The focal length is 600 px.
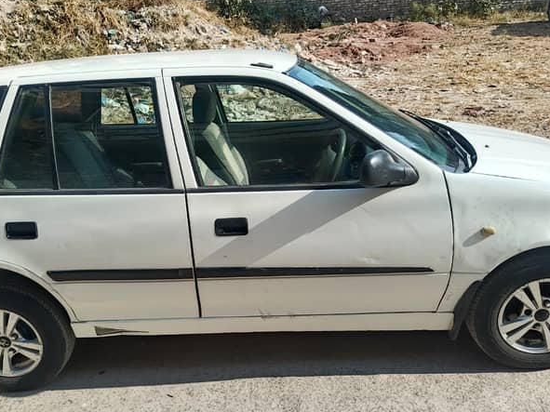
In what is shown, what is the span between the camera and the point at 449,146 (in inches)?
138

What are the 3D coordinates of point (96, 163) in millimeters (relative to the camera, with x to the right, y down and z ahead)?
(-965, -231, 3175)

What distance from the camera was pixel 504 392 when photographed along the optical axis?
311 cm

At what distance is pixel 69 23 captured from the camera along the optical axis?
12321 millimetres

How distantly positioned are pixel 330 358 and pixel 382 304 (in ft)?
1.75

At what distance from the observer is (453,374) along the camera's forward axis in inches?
129

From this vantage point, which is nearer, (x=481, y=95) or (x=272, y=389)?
(x=272, y=389)

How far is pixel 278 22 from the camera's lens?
1858cm

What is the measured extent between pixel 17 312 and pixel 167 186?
1085 mm

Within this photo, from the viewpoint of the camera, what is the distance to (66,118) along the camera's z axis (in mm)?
3197

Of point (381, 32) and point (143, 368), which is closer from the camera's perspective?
point (143, 368)

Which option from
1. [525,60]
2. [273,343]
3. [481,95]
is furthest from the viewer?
[525,60]

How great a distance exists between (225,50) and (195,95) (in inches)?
24.5

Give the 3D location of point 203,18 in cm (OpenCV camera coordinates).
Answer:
(-182, -475, 1505)

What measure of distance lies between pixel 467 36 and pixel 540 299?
560 inches

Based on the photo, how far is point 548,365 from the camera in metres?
3.24

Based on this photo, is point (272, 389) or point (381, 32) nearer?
point (272, 389)

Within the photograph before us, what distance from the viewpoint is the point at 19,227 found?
9.83 ft

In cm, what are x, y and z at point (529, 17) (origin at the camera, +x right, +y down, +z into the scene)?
(742, -553, 1791)

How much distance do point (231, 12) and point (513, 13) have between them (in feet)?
27.9

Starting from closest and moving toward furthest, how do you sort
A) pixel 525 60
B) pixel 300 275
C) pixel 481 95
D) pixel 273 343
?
pixel 300 275, pixel 273 343, pixel 481 95, pixel 525 60

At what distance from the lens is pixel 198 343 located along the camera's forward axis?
3.70m

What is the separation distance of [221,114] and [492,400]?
2.23 m
